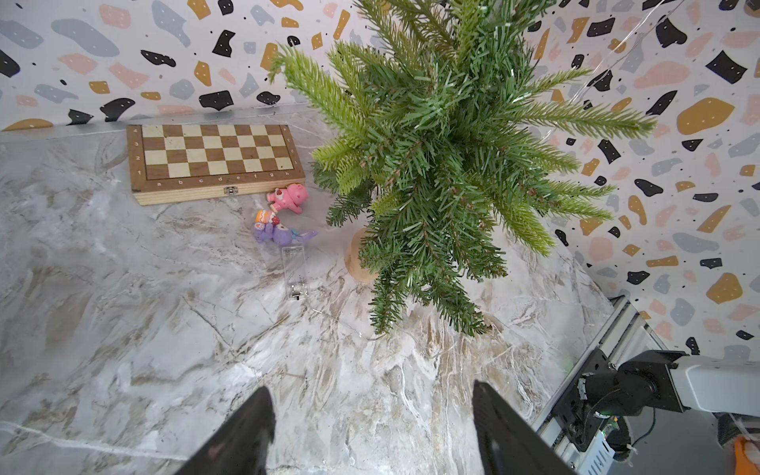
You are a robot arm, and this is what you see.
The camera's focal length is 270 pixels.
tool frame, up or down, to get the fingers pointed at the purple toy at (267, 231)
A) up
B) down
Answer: B
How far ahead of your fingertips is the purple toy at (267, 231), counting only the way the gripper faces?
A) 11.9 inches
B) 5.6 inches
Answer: A
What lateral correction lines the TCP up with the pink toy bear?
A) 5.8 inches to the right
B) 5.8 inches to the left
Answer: B
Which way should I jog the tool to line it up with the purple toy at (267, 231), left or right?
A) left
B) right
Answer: A
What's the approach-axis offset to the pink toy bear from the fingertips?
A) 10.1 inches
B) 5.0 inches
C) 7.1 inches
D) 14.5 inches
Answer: D
